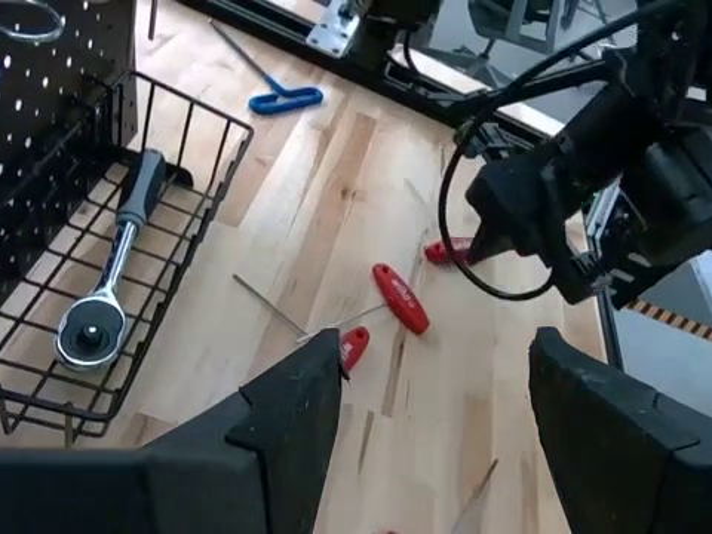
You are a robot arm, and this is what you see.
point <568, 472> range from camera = 8.0 cm
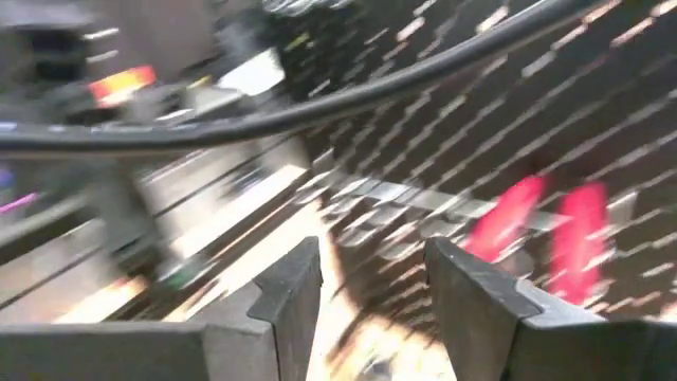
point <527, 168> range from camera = 22.2 cm
